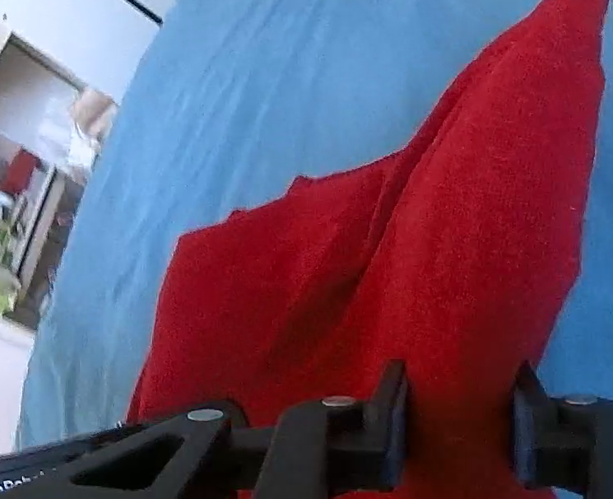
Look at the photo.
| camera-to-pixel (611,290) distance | 22.4 centimetres |
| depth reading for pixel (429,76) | 38.3 centimetres |
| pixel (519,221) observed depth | 12.1 centimetres |
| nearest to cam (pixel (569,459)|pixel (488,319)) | Pixel (569,459) |
